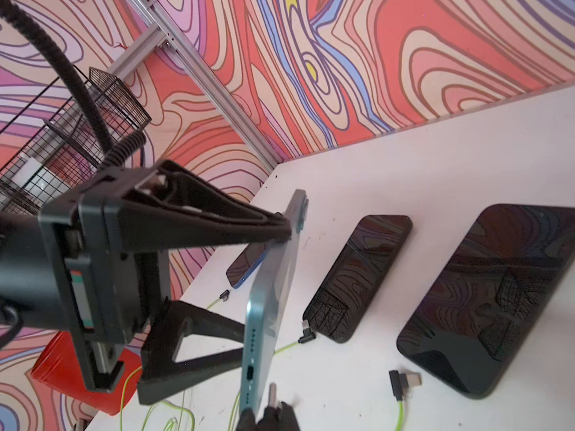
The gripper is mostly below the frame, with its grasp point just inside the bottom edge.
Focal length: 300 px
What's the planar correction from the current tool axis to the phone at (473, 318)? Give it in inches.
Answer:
right by 5.9 in, down by 2.0 in
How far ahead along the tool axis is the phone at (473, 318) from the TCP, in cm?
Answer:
11.7 cm
